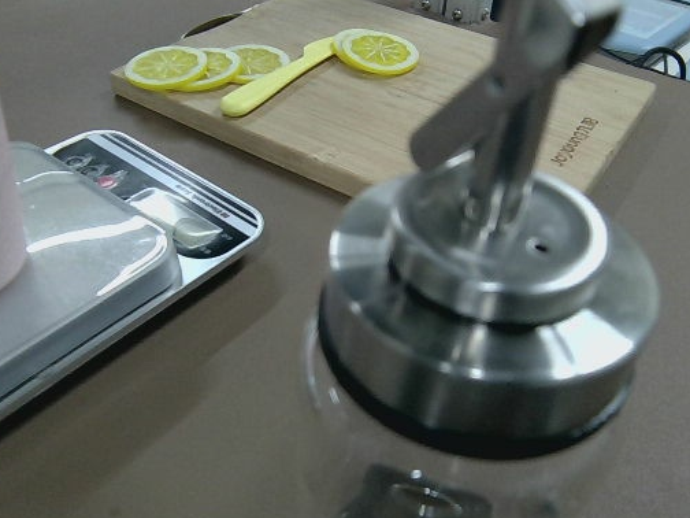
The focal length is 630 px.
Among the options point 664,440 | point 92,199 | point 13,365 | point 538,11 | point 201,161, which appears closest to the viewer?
point 538,11

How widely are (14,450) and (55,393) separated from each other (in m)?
0.028

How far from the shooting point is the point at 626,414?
0.272m

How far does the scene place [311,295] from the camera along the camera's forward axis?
0.320m

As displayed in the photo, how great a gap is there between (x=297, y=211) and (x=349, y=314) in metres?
0.284

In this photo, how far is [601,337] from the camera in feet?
0.281

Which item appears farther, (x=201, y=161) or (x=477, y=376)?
(x=201, y=161)

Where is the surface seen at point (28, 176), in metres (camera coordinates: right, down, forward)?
(-0.161, -0.042, 0.325)

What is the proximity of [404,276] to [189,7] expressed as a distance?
0.574 meters

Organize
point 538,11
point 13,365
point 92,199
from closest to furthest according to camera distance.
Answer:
point 538,11, point 13,365, point 92,199

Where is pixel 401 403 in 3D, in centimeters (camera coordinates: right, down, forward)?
(0.8, 2.1, 8.9)

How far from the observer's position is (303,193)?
38.4 centimetres

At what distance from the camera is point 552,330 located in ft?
0.280

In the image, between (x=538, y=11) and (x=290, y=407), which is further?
(x=290, y=407)

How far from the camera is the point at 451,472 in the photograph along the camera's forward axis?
0.304 feet

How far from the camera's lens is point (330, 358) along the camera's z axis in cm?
10.0

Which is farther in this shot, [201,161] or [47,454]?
[201,161]

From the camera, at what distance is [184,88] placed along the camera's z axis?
0.435 meters

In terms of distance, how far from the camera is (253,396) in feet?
0.894

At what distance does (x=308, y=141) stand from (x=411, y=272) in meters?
0.318

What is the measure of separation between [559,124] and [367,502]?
14.60 inches

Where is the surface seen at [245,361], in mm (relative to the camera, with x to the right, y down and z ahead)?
(-45, 46, 287)

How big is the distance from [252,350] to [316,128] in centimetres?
17.4
